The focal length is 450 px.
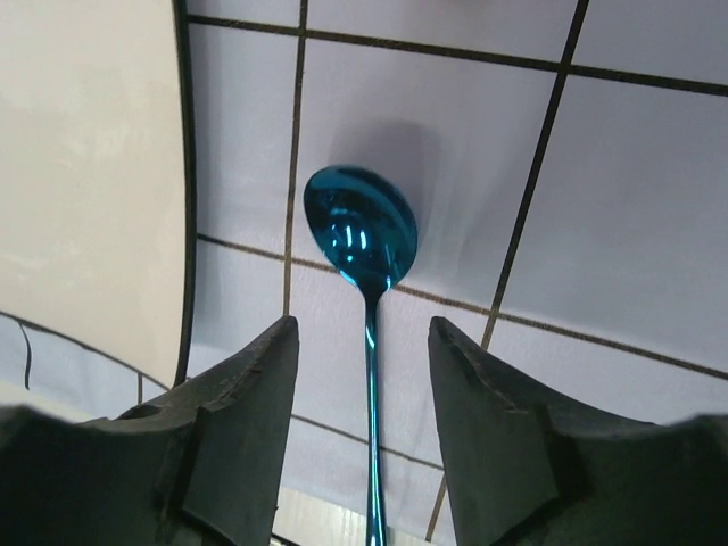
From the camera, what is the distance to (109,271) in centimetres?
20.7

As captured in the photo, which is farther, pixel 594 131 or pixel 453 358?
pixel 594 131

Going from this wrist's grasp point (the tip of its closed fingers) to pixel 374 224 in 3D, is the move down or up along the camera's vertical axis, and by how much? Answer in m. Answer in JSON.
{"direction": "up", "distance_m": 0.032}

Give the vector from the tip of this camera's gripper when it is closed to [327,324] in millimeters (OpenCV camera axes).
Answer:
(-15, 5, 37)

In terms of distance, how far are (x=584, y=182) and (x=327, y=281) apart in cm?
9.8

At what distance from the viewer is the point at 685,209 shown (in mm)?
130

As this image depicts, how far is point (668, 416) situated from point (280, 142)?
17.0cm

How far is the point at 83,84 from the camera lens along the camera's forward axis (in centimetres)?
17.3

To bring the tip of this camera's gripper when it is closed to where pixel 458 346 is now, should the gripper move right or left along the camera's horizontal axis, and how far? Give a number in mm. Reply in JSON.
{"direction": "right", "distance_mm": 25}

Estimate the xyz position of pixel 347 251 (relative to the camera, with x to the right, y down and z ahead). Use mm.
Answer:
(-7, -7, 150)

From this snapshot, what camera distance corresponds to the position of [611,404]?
16.1 centimetres

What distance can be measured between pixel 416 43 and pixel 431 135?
0.028 metres

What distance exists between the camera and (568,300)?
0.497 feet

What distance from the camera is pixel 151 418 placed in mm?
68

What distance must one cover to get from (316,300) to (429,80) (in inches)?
3.70

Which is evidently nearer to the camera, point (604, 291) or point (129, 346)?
point (604, 291)

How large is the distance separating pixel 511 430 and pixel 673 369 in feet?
0.386

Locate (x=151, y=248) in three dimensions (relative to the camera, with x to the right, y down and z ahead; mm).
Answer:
(-94, -11, 193)

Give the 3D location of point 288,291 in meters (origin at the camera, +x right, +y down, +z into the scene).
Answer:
(-0.033, 0.008, 0.186)

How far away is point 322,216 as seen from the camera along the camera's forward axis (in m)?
0.148

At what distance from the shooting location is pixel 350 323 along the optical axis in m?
0.183

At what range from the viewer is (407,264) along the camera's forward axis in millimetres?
149

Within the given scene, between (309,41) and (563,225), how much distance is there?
0.102 m

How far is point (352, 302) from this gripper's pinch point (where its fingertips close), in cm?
3.0

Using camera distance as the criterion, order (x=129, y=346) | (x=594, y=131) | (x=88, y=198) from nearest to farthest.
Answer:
(x=594, y=131) < (x=88, y=198) < (x=129, y=346)

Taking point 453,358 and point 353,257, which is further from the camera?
point 353,257

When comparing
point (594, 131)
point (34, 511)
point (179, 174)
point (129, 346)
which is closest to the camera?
point (34, 511)
